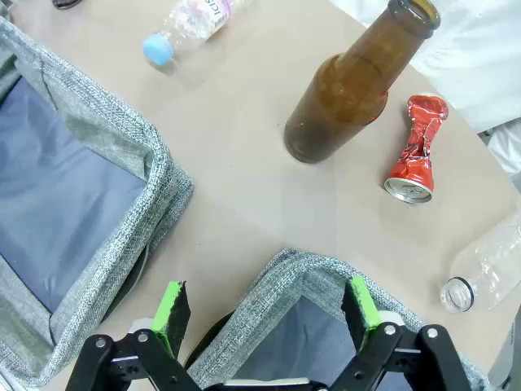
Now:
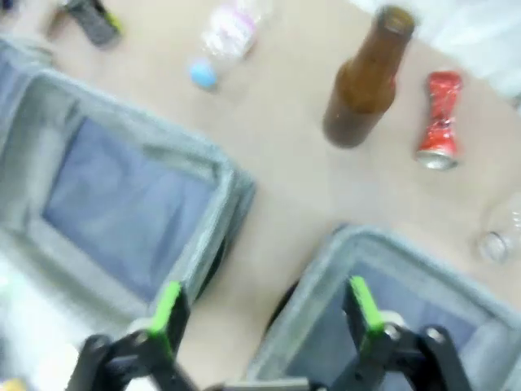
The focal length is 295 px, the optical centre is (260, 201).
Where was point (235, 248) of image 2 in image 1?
[158, 261]
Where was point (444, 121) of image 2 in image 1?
[425, 150]
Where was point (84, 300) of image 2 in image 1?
out of view
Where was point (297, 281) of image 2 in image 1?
[228, 310]
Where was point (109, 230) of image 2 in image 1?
[18, 214]
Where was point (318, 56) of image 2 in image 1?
[293, 55]
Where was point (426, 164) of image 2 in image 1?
[395, 195]
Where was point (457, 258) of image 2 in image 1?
[414, 302]
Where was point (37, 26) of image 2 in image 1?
out of view
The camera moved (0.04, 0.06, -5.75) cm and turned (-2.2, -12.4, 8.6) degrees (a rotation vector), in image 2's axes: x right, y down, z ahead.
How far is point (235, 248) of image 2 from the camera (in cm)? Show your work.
Match in image 1: (158, 261)
Lens distortion: too large to triangulate
Estimated depth ≈ 32.9 cm
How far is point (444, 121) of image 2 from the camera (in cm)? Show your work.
Match in image 1: (425, 150)
Lens distortion: too large to triangulate
Estimated depth ≈ 27.9 cm
